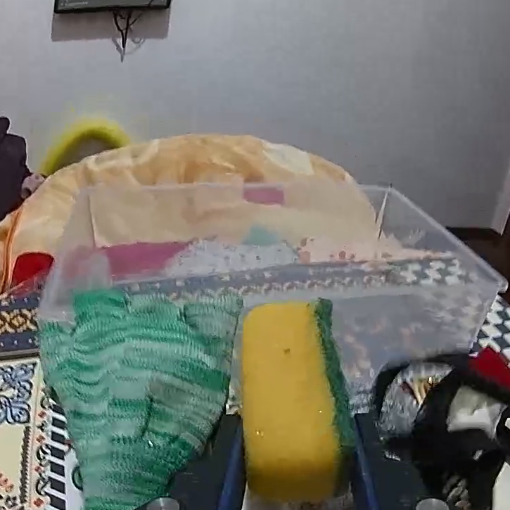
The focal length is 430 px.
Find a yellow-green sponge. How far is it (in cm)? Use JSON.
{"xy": [292, 386], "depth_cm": 11.6}
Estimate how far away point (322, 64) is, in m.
1.479
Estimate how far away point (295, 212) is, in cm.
34.7
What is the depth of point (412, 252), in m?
0.334
